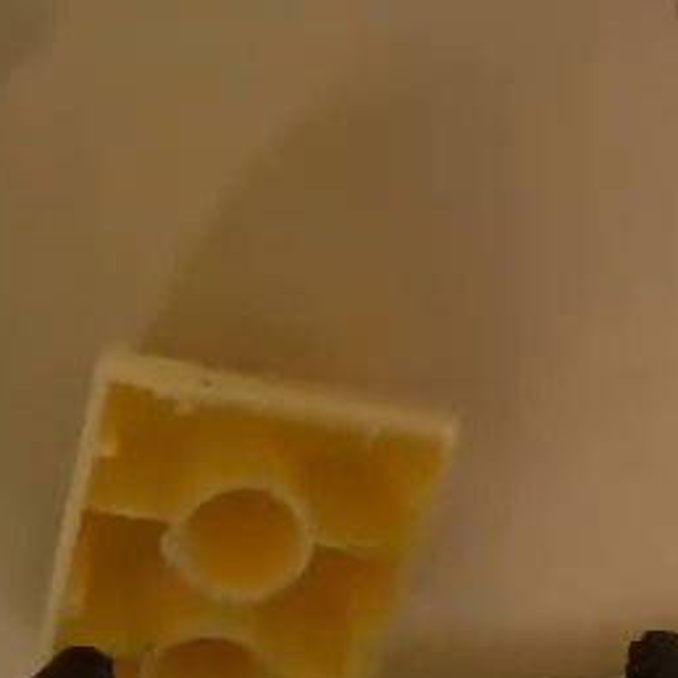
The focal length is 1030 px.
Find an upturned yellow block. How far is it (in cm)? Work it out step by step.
Position in the image: (261, 621)
Opposite edges: (56, 564), (385, 636)
Span in the image = √((385 - 56)² + (636 - 564)²) = 337 px
Actual span ≈ 3.2 cm
Distance = focal length · actual span / span in the image = 1030 · 3.2 / 337 = 9.8 cm
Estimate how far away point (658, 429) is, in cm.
11.9
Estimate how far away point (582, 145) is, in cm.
10.6
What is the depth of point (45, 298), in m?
0.105
